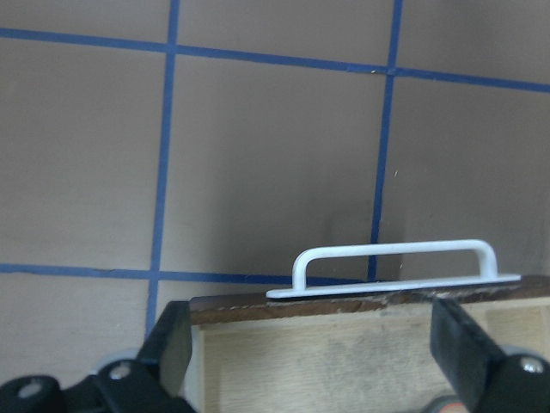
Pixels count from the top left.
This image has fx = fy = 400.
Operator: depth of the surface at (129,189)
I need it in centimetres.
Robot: Approximately 42.7 cm.
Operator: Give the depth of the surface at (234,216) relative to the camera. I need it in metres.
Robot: Approximately 0.439 m.
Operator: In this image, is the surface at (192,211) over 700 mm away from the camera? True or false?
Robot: False.
